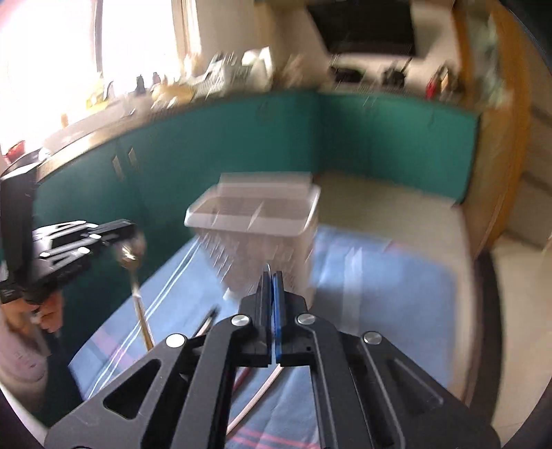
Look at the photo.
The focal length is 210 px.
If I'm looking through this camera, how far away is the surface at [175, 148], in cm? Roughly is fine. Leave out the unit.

69

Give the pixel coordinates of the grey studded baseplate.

grey studded baseplate not found

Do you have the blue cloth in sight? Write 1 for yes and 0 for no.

1

